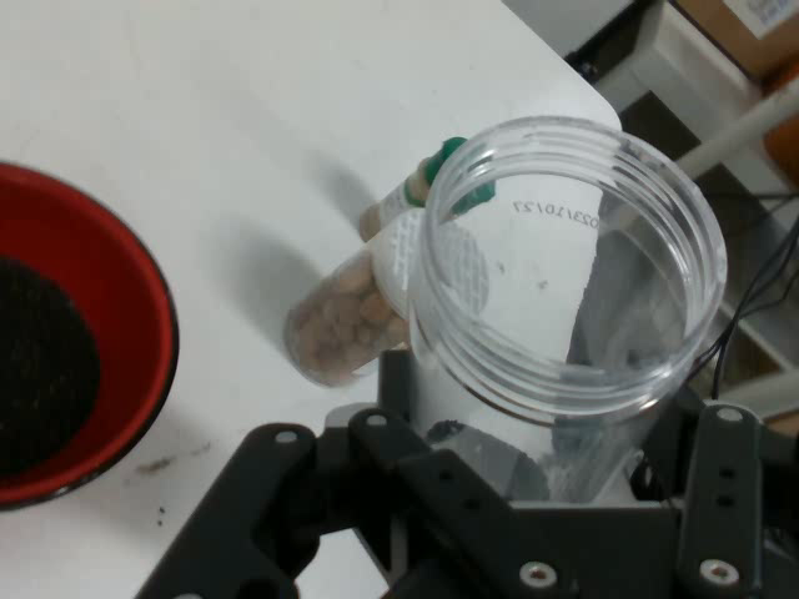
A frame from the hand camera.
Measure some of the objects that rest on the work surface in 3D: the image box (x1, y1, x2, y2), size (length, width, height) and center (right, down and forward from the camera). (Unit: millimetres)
- jar of brown nuts: [285, 240, 408, 386], [55, 18, 93], [-36, 17, 427] mm

